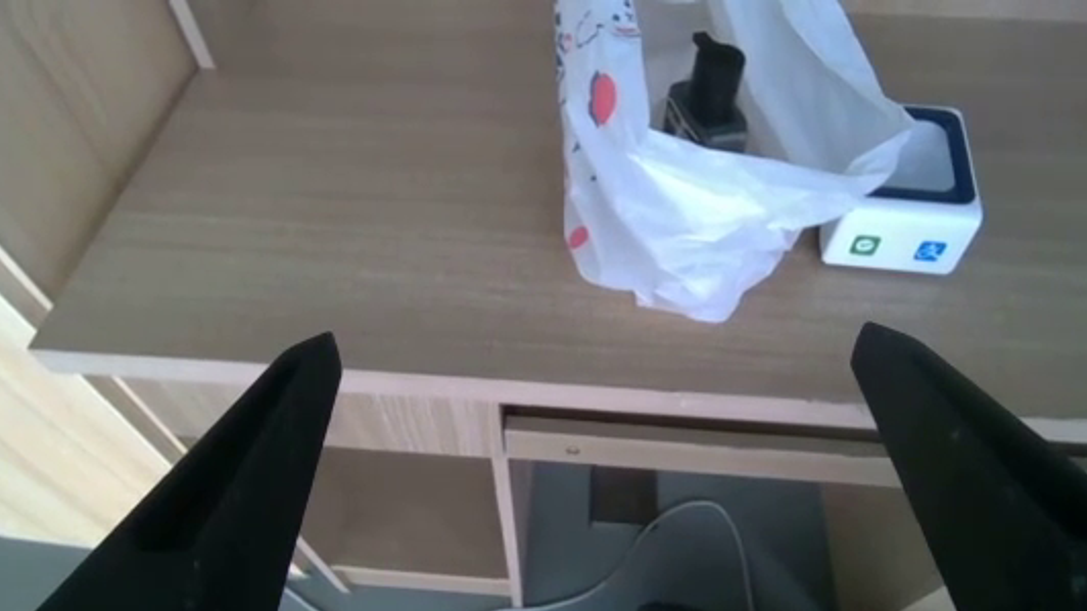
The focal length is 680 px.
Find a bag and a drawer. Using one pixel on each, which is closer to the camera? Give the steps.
Bag: pixel (687, 213), depth ≈ 35.2 cm
Drawer: pixel (379, 421), depth ≈ 52.2 cm
Depths: 35.2 < 52.2
Closer: bag
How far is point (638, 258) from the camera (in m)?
0.386
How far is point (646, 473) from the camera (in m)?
1.147
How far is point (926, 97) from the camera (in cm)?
61.0
